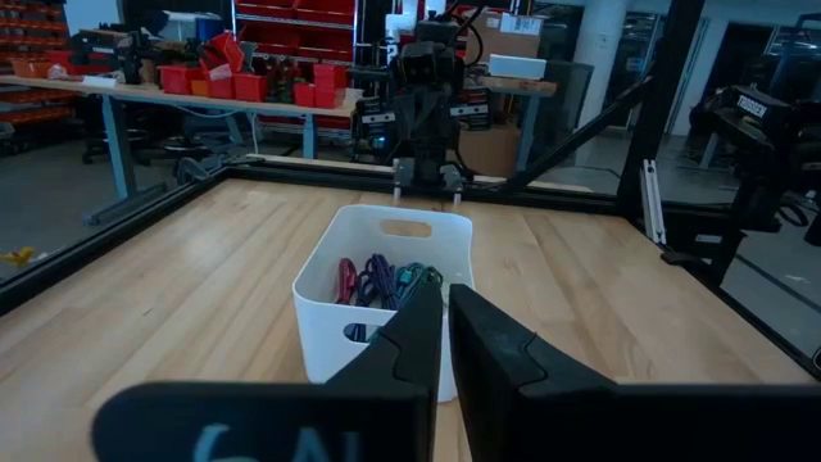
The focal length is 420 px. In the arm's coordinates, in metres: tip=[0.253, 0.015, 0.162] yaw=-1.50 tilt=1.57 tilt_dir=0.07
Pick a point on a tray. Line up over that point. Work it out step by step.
Tray: pixel (332, 308)
Where the gripper would land: below the image
Offset right in the image ≈ -0.055 m
Offset up in the image ≈ 0.140 m
Image right, in the arm's axes = (cos(yaw), sin(yaw)) = (cos(-1.50), sin(-1.50)) = (0.071, -0.997)
Image up, in the arm's axes = (-sin(yaw), cos(yaw)) = (0.997, 0.071)
Move = offset right * image right + offset up * image up = -0.055 * (0.071, -0.997) + 0.140 * (0.997, 0.071) = (0.136, 0.065) m
Goal = tip + move = (0.253, 0.015) + (0.136, 0.065) = (0.389, 0.080) m
Length of the move = sqrt(0.136^2 + 0.065^2) = 0.151 m
Lined up already (within 0.02 m)? 0.151 >= 0.02, so no
